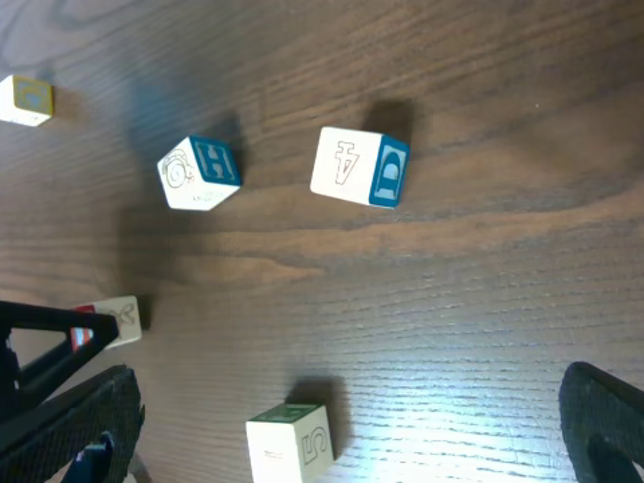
The physical width of the block at <361, 160> comes out to 2.9 cm.
Taking its longest dimension, the block at <361, 160> measures about 4.0 cm.
The cube at <289, 431> and the block at <361, 160> are 12.7 cm apart.
